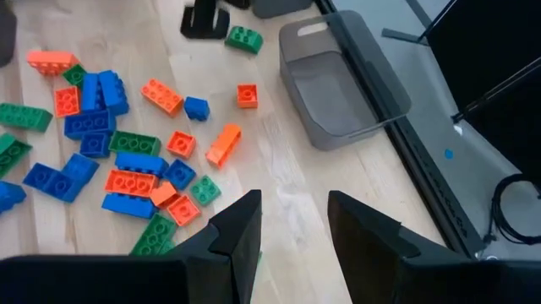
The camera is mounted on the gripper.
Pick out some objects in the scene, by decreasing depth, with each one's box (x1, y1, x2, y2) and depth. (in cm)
- orange toy brick: [238, 84, 258, 108], 44.0 cm
- orange toy brick: [141, 79, 183, 117], 42.9 cm
- orange toy brick: [55, 86, 80, 117], 41.6 cm
- blue toy brick: [184, 97, 210, 122], 41.2 cm
- blue toy brick: [99, 70, 129, 116], 41.1 cm
- blue toy brick: [64, 110, 116, 140], 40.5 cm
- green toy brick: [0, 103, 52, 132], 40.2 cm
- green toy brick: [109, 131, 161, 156], 40.1 cm
- orange toy brick: [167, 131, 196, 159], 40.0 cm
- blue toy brick: [79, 133, 111, 158], 39.9 cm
- orange toy brick: [205, 124, 242, 168], 39.3 cm
- blue toy brick: [164, 160, 196, 190], 39.1 cm
- green toy brick: [0, 133, 31, 178], 38.6 cm
- green toy brick: [190, 176, 221, 206], 38.5 cm
- orange toy brick: [105, 170, 158, 198], 38.2 cm
- blue toy brick: [115, 152, 169, 177], 37.8 cm
- orange toy brick: [167, 195, 200, 226], 37.4 cm
- green toy brick: [130, 214, 177, 256], 36.5 cm
- blue toy brick: [101, 193, 157, 219], 35.9 cm

